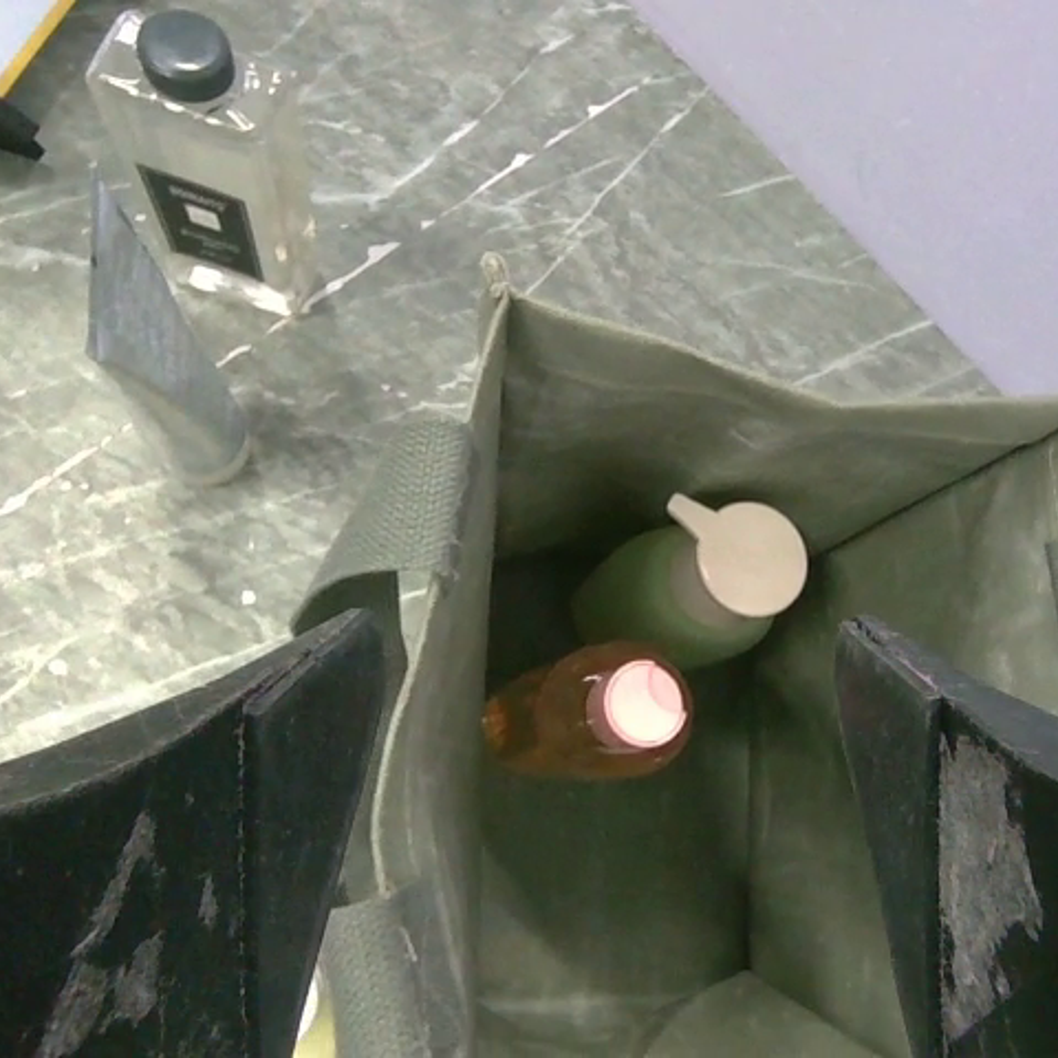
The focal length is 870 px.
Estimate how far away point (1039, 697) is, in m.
0.29
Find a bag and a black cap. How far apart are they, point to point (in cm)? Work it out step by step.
Bag: at (686, 909), depth ≈ 48.4 cm
Black cap: at (181, 45), depth ≈ 35.1 cm
Difference across the image ≈ 46.4 cm
Depth difference = 48.4 − 35.1 = 13.3 cm
Distance = √(difference across the image² + depth difference²) = √(46.4² + 13.3²) = 48.3 cm
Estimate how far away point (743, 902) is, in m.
0.49
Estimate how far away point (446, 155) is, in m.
0.57
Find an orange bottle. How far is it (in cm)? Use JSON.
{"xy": [605, 715], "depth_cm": 30.1}
